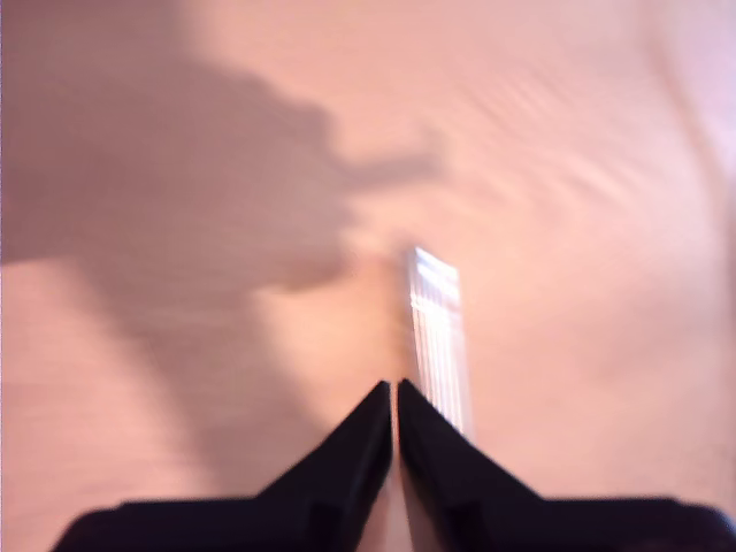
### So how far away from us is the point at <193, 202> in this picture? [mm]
214mm

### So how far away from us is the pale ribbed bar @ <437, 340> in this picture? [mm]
247mm

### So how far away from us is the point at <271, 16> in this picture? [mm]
209mm

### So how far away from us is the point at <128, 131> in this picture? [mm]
204mm

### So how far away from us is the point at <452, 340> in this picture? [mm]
249mm

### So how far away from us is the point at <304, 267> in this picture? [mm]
228mm

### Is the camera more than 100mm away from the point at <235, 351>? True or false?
true

